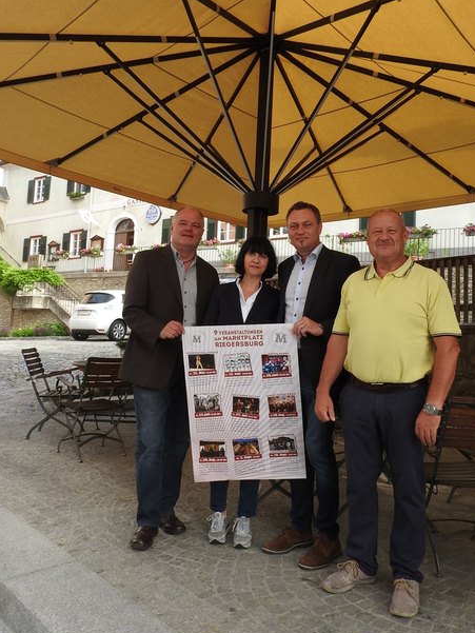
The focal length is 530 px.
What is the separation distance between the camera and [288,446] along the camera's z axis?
3188 millimetres

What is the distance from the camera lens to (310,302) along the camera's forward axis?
3.16 meters

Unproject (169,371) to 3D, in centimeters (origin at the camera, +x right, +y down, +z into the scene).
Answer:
(-42, 34, 331)

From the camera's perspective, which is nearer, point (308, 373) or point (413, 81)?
point (308, 373)

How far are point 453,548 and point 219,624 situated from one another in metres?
1.70

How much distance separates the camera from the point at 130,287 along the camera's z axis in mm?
3417

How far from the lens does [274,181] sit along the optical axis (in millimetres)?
4813

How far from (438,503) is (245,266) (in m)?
2.43

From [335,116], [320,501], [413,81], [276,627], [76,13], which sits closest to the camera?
[276,627]

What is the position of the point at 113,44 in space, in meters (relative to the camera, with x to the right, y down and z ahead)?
(-1.05, -2.30, 4.50)

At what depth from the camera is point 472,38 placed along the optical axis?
3790 mm

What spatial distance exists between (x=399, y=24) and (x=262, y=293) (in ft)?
7.45

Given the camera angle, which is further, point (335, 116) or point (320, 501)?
point (335, 116)

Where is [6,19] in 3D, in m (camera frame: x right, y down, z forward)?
(-1.62, -2.09, 3.73)

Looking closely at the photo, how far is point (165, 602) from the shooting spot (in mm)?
2574

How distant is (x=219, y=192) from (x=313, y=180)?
4.23 feet

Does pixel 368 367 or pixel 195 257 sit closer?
pixel 368 367

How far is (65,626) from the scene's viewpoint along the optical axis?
2.31 metres

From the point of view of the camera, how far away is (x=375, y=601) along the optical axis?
262 centimetres

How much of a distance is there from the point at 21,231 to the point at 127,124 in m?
33.1

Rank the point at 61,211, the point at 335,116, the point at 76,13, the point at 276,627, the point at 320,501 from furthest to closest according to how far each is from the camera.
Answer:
the point at 61,211 > the point at 335,116 > the point at 76,13 > the point at 320,501 > the point at 276,627

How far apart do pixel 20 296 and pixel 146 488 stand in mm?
27784

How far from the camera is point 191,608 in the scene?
8.30 feet
